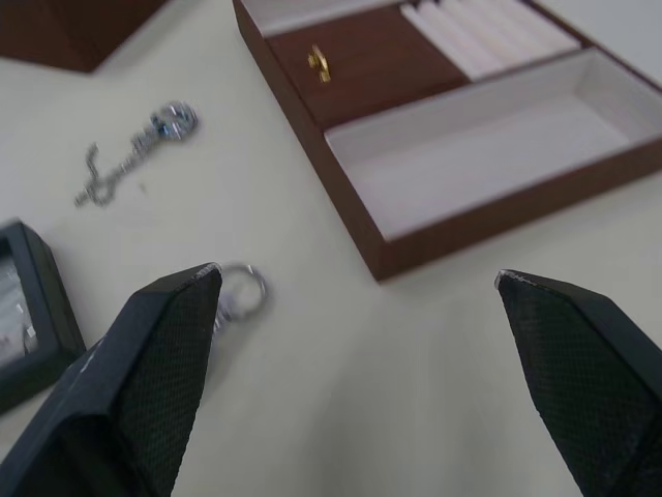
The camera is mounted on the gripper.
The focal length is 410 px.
Seen from the camera, of pixel (210, 133) and pixel (314, 207) the further one is pixel (210, 133).
Of pixel (313, 477) and the tray seen at (454, 115), nearest the camera position is pixel (313, 477).
Measured from the camera, pixel (600, 98) is 19.8 centimeters away.
The camera is separated from pixel (44, 42) by 22.7 centimeters.
